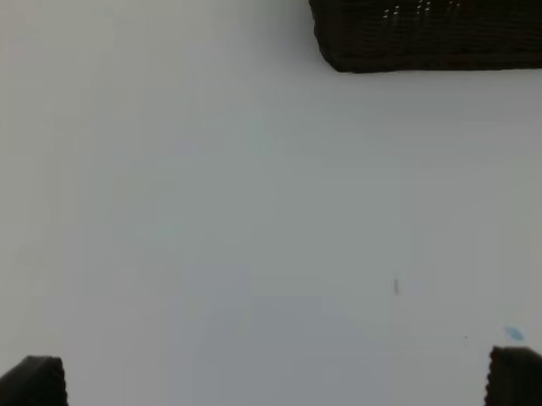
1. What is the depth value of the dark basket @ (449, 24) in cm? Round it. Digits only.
48
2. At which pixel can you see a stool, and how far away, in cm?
no stool visible
